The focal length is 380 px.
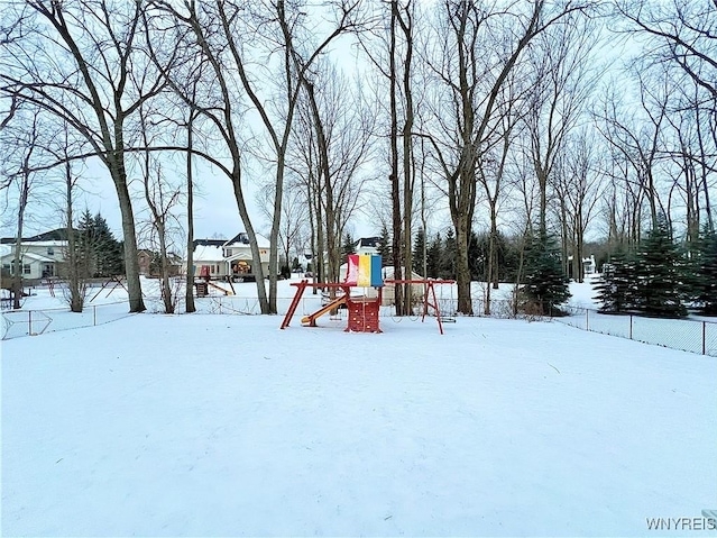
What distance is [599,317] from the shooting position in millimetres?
17049

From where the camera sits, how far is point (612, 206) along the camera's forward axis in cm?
3438

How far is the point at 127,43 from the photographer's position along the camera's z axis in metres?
11.6

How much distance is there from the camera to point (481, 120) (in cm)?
1406

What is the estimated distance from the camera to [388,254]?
38340mm

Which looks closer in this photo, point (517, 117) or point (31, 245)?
point (517, 117)

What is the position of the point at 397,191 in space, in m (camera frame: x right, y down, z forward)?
(1.42, -2.81, 13.71)

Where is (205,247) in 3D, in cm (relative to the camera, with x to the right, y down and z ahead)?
(-2253, -313, 5568)

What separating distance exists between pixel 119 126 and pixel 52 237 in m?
40.5

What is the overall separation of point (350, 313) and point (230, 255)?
148ft

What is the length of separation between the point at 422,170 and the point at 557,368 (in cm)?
1601

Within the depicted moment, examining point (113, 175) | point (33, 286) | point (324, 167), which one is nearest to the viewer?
point (113, 175)

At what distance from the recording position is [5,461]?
2984 mm

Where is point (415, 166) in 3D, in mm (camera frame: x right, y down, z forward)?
(3021, -5397, 19951)

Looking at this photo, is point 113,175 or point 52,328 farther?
point 113,175

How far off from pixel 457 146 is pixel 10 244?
4650 cm

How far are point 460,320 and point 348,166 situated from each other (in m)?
12.8

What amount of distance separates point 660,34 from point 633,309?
11.6 metres

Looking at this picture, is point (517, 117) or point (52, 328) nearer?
point (52, 328)

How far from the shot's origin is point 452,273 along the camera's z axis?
36.7 meters

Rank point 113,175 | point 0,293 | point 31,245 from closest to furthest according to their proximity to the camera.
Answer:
point 113,175, point 0,293, point 31,245

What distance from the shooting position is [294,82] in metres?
14.6

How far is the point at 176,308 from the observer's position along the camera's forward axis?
57.2 feet
